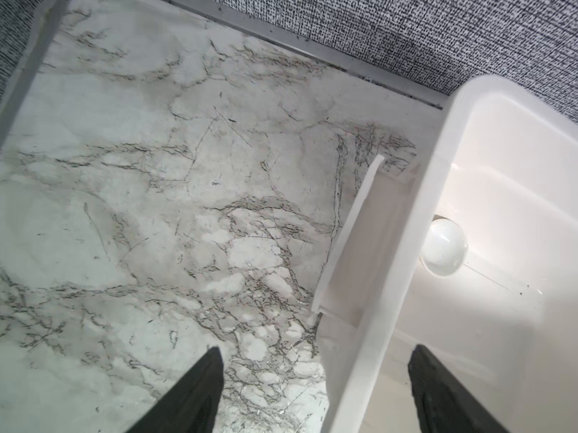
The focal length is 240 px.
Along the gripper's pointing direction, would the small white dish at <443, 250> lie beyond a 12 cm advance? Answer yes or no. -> yes
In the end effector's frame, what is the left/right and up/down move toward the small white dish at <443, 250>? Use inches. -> You'd move 6.6 in right and 3.2 in down.
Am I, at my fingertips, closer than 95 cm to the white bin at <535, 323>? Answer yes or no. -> yes
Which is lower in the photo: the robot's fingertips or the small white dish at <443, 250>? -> In the photo, the robot's fingertips appear lower than the small white dish at <443, 250>.
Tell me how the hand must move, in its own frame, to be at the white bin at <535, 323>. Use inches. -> You'd move 11.8 in right, 6.9 in down and 6.7 in forward.
